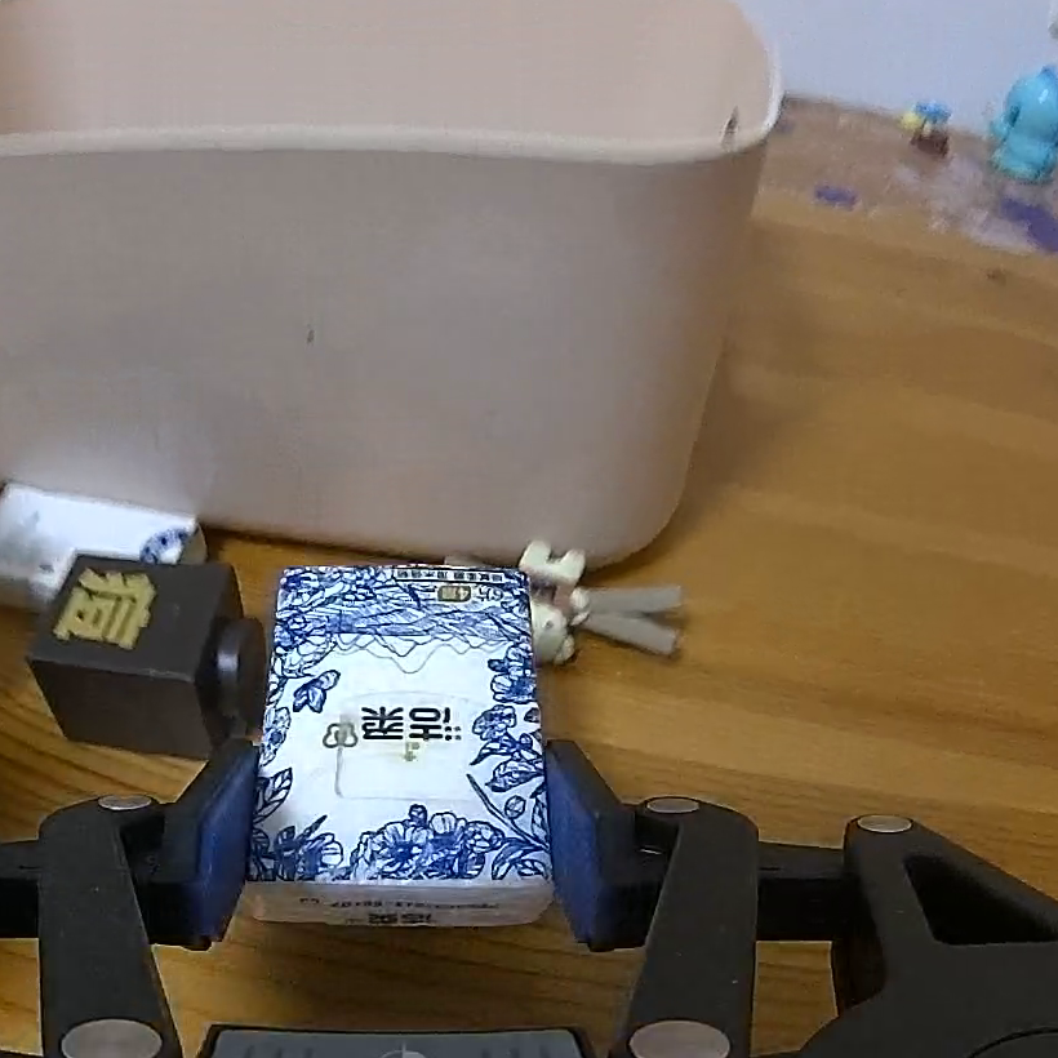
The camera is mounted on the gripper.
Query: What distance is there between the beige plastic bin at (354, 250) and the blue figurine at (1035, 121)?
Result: 20.2 inches
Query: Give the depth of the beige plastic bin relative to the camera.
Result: 7.0 inches
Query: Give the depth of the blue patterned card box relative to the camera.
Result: 5.4 inches
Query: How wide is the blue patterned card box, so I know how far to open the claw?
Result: 1.6 inches
